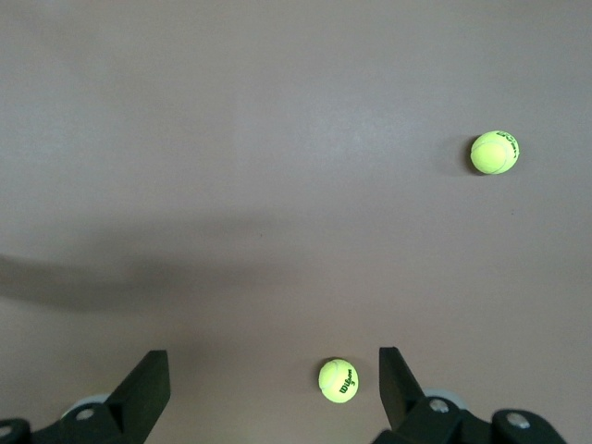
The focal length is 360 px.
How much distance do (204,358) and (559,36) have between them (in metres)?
0.795

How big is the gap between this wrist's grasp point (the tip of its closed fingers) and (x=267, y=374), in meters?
0.533

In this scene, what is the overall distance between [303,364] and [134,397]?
563 millimetres

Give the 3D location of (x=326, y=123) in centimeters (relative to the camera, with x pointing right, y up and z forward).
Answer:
(4.5, 16.2, 57.9)

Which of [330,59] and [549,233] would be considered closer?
[330,59]

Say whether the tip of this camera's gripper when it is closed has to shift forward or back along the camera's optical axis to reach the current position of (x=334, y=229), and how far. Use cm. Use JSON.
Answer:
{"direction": "forward", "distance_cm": 44.3}

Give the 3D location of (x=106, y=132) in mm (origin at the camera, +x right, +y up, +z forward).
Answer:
(-309, 147, 574)

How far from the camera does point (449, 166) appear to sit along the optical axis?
0.593 meters

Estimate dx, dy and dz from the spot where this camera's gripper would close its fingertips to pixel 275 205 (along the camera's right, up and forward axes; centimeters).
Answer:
(-2.7, 8.9, 43.5)

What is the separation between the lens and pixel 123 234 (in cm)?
60.3

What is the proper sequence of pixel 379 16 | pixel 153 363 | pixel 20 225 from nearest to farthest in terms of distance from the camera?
pixel 153 363 → pixel 379 16 → pixel 20 225

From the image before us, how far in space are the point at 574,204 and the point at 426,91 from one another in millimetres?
323

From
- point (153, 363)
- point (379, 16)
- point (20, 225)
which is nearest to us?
point (153, 363)

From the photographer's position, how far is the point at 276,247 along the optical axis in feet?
2.003

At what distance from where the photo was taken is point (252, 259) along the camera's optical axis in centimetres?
61.3

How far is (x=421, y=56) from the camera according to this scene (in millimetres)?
563

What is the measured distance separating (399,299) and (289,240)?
21.9 centimetres

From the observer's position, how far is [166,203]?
1.952 ft

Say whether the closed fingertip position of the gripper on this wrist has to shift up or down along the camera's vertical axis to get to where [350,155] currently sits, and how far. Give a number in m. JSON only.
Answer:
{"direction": "up", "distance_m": 0.171}

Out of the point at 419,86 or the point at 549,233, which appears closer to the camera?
the point at 419,86

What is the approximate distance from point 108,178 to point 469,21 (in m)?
0.629

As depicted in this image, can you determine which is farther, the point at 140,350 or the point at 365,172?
the point at 140,350

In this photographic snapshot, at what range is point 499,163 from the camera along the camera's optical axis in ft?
1.775

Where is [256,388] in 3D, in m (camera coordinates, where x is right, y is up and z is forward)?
(-0.076, -0.302, 0.654)

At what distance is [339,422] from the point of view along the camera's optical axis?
0.669 m

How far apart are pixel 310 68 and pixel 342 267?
1.084ft

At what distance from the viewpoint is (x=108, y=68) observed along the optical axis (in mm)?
558
